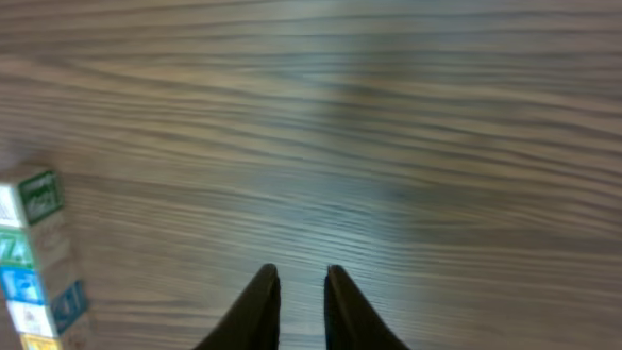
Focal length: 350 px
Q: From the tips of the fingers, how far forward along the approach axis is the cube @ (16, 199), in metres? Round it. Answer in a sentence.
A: The cube @ (16, 199) is 0.10 m ahead.
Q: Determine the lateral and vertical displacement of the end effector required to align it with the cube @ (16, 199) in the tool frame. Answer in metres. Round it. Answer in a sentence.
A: It's 0.17 m left and 0.04 m down in the gripper's frame.
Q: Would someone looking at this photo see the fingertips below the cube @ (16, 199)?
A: Yes.
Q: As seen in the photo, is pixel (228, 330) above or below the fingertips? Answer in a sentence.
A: In the photo, pixel (228, 330) is below the fingertips.
